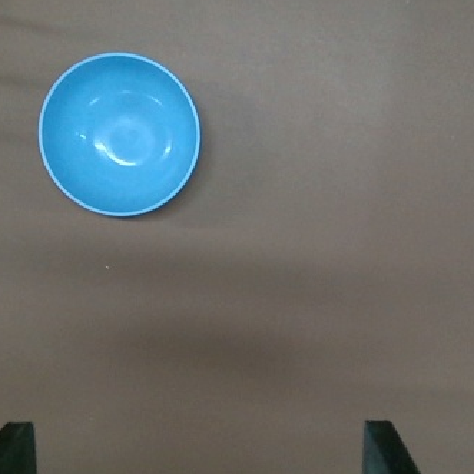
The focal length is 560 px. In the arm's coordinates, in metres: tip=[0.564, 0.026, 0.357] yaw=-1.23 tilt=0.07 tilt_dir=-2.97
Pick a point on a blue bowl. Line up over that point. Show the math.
Blue bowl: at (118, 133)
Spot straight below the gripper: (229, 230)
Error right in the picture ≈ -0.097 m
Error up in the picture ≈ 0.091 m
Picture right, in the arm's axes = (cos(yaw), sin(yaw)) = (cos(-1.23), sin(-1.23)) = (0.334, -0.942)
Picture up, in the arm's axes = (-sin(yaw), cos(yaw)) = (0.942, 0.334)
Move = error right · picture right + error up · picture up = -0.097 · (0.334, -0.942) + 0.091 · (0.942, 0.334) = (0.053, 0.122) m
New position = tip + move = (0.564, 0.026) + (0.053, 0.122) = (0.617, 0.148) m
Length of the move = √(0.053² + 0.122²) = 0.133 m
Lined up to begin with (within 0.02 m)? 0.133 ≥ 0.02, so no
